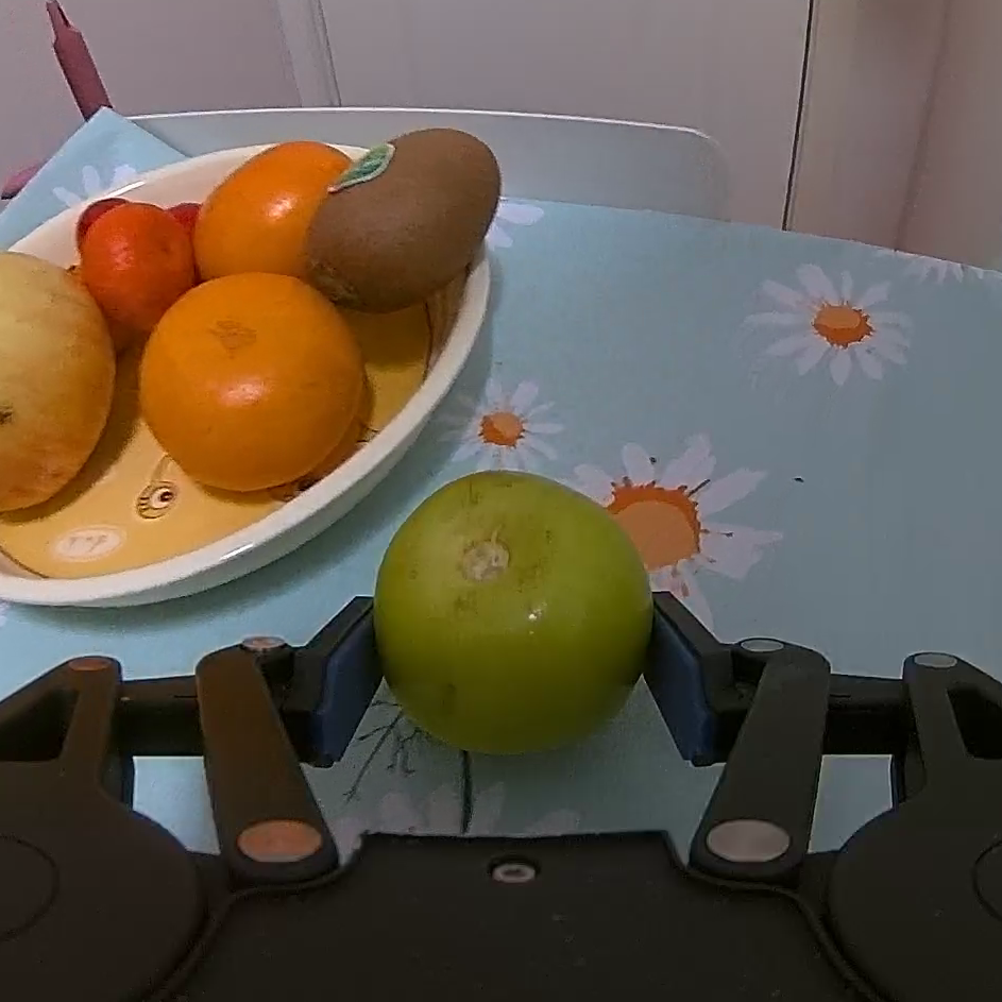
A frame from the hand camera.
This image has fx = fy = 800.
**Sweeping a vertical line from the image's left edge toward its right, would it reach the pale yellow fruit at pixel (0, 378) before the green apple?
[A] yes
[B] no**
[A]

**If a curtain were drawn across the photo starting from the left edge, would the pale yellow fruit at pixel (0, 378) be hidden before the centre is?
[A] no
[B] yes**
[B]

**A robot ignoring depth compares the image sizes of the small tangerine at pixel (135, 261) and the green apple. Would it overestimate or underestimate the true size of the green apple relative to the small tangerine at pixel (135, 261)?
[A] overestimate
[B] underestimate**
[A]

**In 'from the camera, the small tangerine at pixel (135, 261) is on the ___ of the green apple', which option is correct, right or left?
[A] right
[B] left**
[B]

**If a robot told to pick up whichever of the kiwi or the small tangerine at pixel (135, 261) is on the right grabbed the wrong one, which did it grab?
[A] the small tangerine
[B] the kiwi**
[A]

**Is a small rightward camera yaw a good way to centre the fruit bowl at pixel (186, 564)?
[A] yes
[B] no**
[B]

